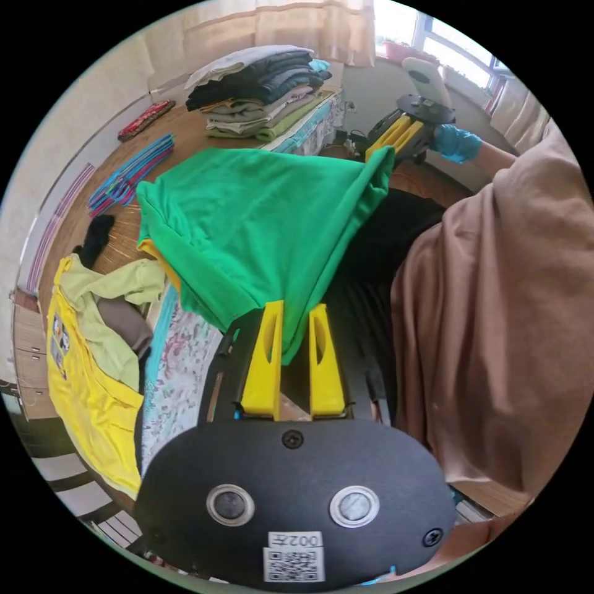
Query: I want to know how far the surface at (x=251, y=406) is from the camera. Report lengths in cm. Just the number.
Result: 6.0
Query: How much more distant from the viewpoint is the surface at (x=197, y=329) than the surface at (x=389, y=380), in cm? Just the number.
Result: 27.5
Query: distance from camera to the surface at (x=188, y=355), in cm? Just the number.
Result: 42.0
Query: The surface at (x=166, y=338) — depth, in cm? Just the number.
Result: 30.0
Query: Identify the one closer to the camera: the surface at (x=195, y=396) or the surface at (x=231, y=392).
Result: surface at (x=231, y=392)
